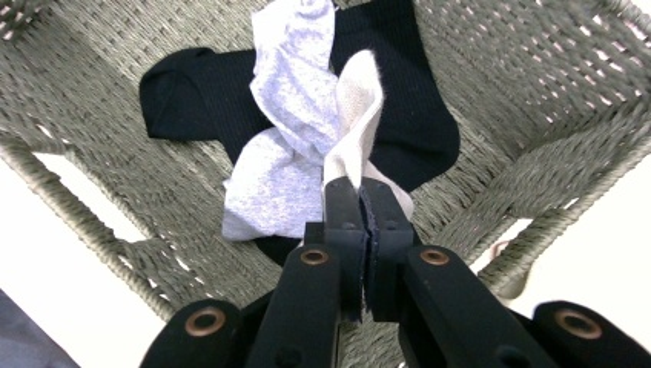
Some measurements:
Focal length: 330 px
(1) At what distance from the camera does the surface at (459,62) appear?
Solution: 26 cm.
(2) What is the depth value of the surface at (605,270)?
Solution: 26 cm.
(3) If you stretched a string from the surface at (115,140) straight to the surface at (240,105), how long would it be?
Solution: 12 cm.
(4) please estimate depth for the surface at (240,105)
Solution: 26 cm.
(5) What is the distance between the camera and the surface at (72,164)?
Solution: 22 cm.
(6) how far is the surface at (459,62) from the surface at (195,46) in real life
Solution: 22 cm.
(7) Is the surface at (195,46) less than 49 cm from the camera? Write 1 for yes and 0 for no.
Solution: 1
